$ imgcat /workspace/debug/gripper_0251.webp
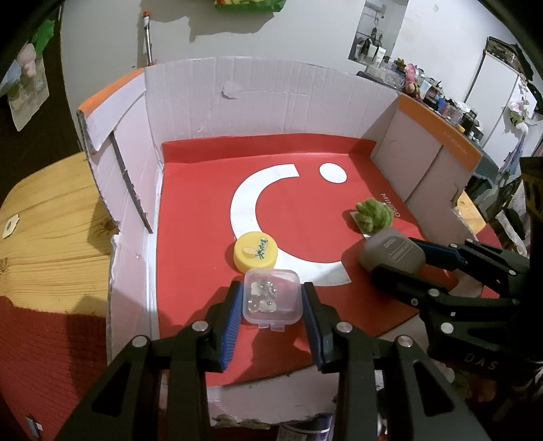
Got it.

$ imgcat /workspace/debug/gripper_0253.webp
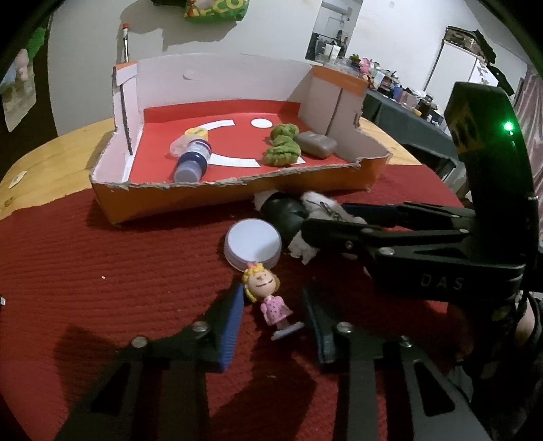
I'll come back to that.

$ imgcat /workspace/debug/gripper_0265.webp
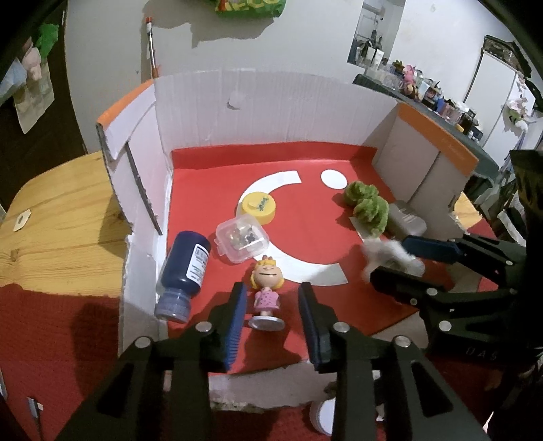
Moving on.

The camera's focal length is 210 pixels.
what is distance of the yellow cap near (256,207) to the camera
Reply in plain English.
It's 17.3 cm away.
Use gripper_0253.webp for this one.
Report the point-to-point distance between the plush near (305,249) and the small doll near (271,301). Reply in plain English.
Estimated: 4.2 cm.
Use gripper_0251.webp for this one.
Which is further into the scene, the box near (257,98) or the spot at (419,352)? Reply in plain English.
The box near (257,98) is farther.
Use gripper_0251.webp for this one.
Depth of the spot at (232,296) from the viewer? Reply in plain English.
Roughly 9.9 cm.
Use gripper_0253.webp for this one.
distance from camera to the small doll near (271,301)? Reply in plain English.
11.6 cm.
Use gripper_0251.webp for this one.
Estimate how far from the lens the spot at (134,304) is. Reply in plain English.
It's roughly 9.6 cm from the lens.
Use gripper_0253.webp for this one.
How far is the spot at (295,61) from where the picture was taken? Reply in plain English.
Roughly 24.6 cm.
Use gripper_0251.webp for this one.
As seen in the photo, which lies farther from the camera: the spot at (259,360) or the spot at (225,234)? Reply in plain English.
That would be the spot at (225,234).
